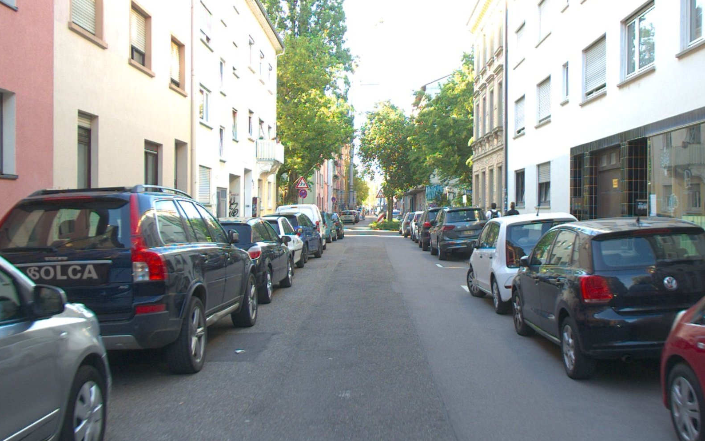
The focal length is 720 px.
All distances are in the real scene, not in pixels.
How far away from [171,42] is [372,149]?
39.4 meters

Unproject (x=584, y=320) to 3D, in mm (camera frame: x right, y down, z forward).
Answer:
(2182, 892, 6660)

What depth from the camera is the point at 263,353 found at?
7902mm

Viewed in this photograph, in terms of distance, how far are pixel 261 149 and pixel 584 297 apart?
3230 centimetres

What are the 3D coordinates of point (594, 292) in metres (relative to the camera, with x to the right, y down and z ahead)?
(2.22, 0.63, 6.52)

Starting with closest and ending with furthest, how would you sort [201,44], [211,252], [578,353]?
1. [578,353]
2. [211,252]
3. [201,44]

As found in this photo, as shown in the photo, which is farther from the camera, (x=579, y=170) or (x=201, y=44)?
(x=201, y=44)

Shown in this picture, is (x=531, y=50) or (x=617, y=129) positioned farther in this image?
(x=531, y=50)

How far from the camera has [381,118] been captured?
197 ft

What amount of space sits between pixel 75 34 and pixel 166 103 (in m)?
6.30

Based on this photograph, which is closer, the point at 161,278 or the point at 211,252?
the point at 161,278

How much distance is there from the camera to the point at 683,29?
13338 mm

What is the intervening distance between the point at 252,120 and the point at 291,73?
40.3 feet

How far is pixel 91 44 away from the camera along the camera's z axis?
15699 mm

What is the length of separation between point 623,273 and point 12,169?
10272mm

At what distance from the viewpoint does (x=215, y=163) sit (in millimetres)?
27655

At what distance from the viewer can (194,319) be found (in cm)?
684

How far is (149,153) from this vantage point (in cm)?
2018

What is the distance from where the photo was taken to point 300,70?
52527 mm

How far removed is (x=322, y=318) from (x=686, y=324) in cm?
550

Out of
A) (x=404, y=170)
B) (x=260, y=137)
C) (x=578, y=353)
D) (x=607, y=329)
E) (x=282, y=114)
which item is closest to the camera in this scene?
(x=607, y=329)

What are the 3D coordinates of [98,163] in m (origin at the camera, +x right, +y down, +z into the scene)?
(-5.65, -1.21, 16.24)

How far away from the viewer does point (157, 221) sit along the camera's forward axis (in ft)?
21.4
